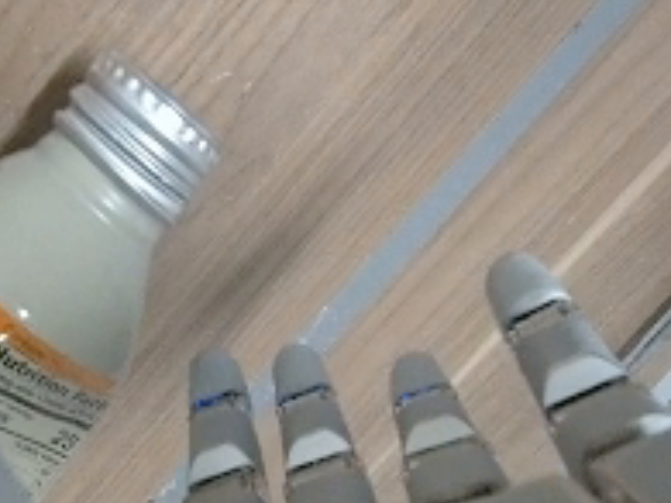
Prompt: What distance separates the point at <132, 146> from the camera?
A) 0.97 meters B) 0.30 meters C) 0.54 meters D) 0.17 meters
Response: D)

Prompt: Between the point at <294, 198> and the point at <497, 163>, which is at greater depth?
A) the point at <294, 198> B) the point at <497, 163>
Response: B)

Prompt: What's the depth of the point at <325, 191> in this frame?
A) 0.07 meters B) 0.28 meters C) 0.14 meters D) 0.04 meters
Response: B)

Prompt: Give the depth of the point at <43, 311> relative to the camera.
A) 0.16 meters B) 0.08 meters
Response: A)

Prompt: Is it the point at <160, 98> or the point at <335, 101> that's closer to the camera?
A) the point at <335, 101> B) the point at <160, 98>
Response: B)

